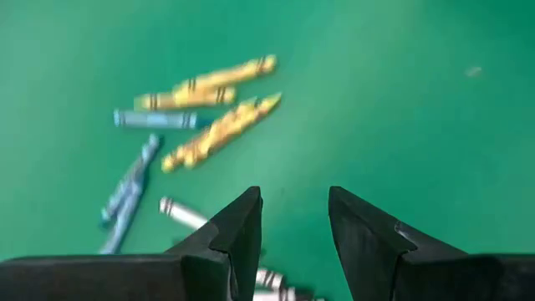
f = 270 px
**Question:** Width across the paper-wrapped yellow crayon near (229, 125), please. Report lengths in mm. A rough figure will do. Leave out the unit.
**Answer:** 19

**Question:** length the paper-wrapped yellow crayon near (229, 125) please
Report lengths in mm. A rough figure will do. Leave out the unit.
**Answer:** 112

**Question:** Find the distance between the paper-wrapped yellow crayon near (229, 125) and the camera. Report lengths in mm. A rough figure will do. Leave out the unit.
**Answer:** 223

